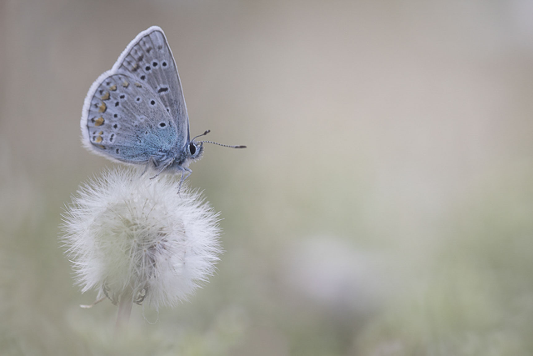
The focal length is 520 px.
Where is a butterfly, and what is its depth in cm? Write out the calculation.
Location: (142, 109)
Opposite edges: (128, 45), (157, 175)
Apparent size = sqrt((157 - 128)^2 + (175 - 45)^2) = 133 px
Actual size ≈ 1.8 cm
Depth = focal length * actual size / apparent size = 520 * 1.8 / 133 = 7.0 cm
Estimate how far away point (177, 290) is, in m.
0.060
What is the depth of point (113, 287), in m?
0.055
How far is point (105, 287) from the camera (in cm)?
5.6
